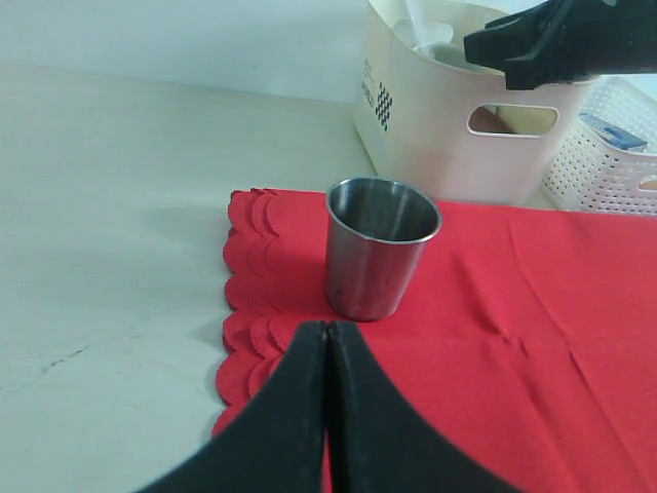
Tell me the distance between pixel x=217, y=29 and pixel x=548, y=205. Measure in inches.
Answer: About 16.6 in.
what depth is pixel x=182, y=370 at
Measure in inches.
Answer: About 12.1 in.
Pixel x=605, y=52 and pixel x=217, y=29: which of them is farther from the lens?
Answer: Pixel x=217, y=29.
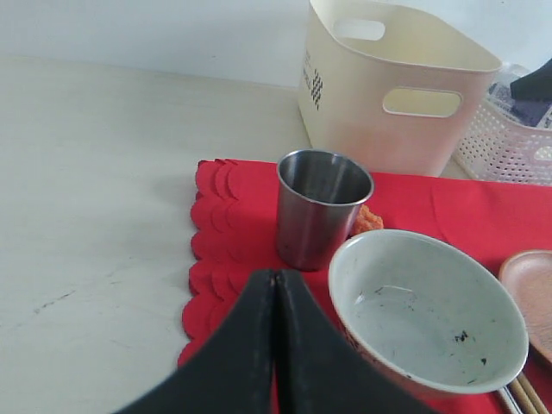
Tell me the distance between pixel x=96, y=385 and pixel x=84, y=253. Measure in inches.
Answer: About 4.5 in.
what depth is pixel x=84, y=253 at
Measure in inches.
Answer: About 13.3 in.
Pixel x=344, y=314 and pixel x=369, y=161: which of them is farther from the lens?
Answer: Pixel x=369, y=161.
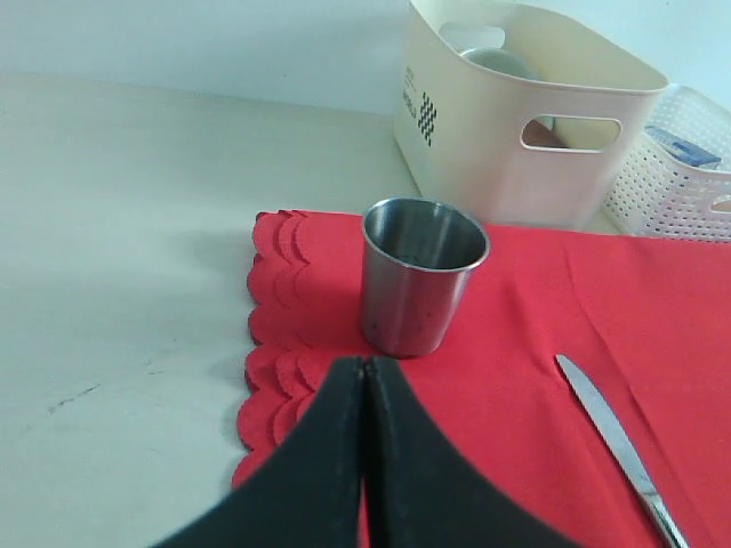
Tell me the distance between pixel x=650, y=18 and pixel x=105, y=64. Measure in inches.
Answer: About 23.2 in.
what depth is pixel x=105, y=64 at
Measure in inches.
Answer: About 24.0 in.
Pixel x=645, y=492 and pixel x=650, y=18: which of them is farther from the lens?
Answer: Pixel x=650, y=18.
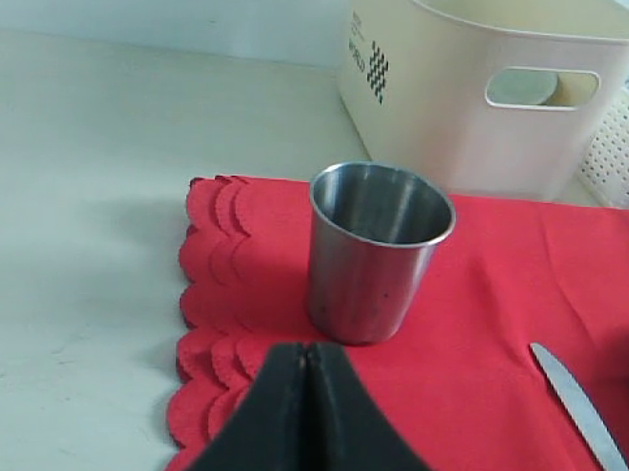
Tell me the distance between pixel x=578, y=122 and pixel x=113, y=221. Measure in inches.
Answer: About 12.6 in.
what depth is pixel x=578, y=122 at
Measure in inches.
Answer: About 17.4 in.
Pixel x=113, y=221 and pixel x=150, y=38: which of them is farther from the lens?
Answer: Pixel x=150, y=38.
